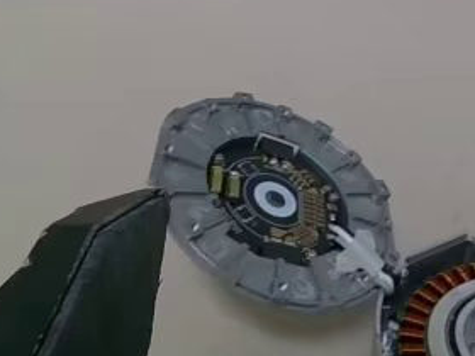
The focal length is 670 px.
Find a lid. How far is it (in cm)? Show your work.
Location: (277, 209)
Endpoints: (153, 165), (392, 241)
Size in pixels = √((392 - 153)² + (241 - 165)²) = 251 px
Real size ≈ 8.3 cm
Distance = focal length × real size / size in pixels = 670 × 8.3 / 251 = 22.2 cm
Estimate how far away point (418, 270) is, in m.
0.22
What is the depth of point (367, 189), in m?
0.24
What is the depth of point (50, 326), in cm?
6.4
